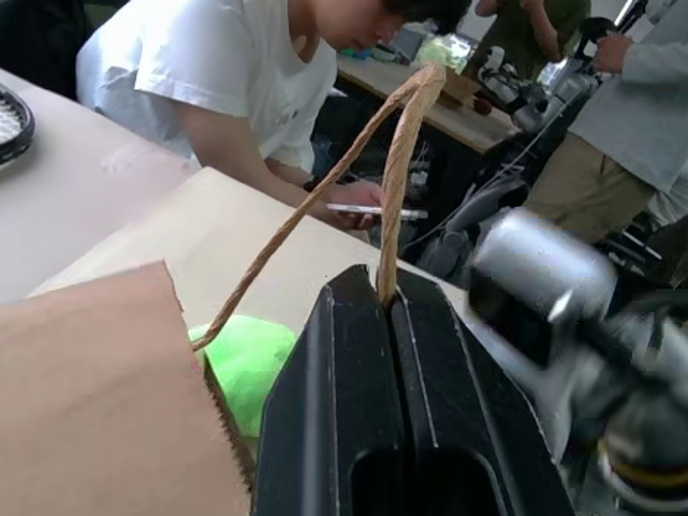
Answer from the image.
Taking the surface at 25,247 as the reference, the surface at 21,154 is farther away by 9.5 centimeters.
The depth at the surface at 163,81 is 72.5 centimeters.
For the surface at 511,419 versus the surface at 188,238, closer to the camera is the surface at 511,419.
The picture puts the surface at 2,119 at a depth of 51.5 centimeters.
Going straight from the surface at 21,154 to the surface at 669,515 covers 55.9 centimeters.
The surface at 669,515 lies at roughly 33.8 centimeters from the camera.
